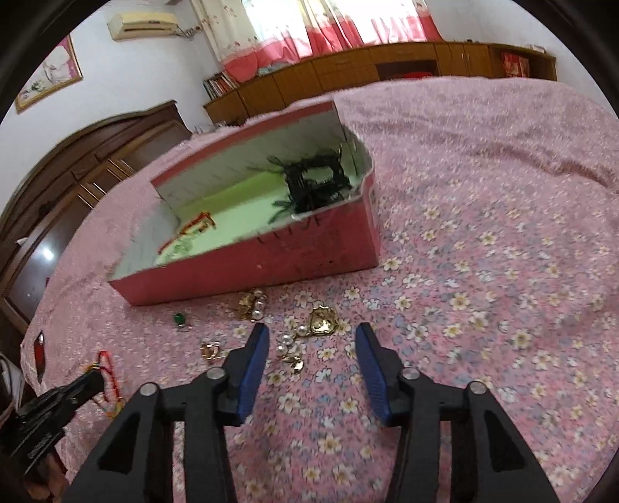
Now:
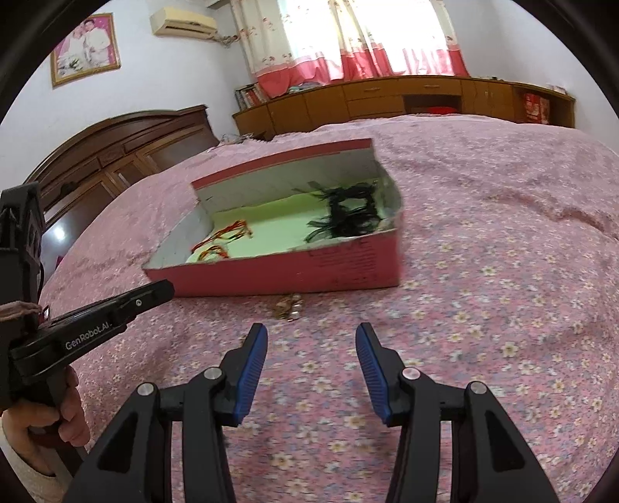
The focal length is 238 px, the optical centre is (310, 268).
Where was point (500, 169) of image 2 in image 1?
[485, 123]
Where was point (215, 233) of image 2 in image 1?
[181, 230]
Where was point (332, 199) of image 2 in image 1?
[290, 171]
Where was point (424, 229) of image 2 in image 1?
[404, 194]
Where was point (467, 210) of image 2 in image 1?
[454, 168]
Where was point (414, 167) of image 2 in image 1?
[388, 128]
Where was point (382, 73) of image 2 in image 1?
[352, 45]
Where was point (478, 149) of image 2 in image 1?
[459, 104]
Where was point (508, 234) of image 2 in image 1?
[506, 192]
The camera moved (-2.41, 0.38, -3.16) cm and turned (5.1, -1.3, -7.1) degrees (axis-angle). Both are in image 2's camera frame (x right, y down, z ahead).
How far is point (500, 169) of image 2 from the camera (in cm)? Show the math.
Same point in image 1: (485, 123)
Lens distortion: too large to triangulate
Estimated depth ≈ 24.6 cm
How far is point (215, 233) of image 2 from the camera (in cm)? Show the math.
Same point in image 1: (181, 230)
Lens distortion: too large to triangulate
Estimated depth ≈ 33.3 cm
